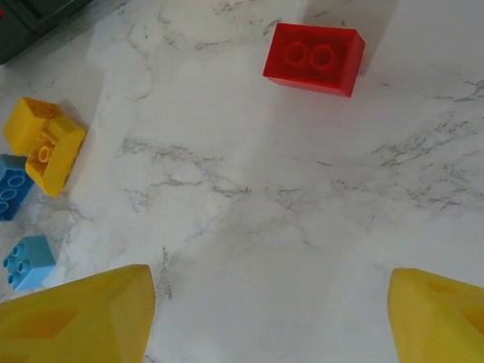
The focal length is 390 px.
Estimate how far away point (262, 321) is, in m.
0.219
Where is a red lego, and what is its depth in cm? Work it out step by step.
Position in the image: (311, 58)
Endpoints: (270, 49), (360, 64)
Apparent size = √((360 - 270)² + (64 - 49)²) = 91 px
Actual size ≈ 5.0 cm
Depth = focal length · actual size / apparent size = 390 · 5.0 / 91 = 21.4 cm
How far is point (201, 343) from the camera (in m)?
0.237
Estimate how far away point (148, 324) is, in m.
0.090
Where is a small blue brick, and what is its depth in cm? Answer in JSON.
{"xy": [1, 194], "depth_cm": 33.7}
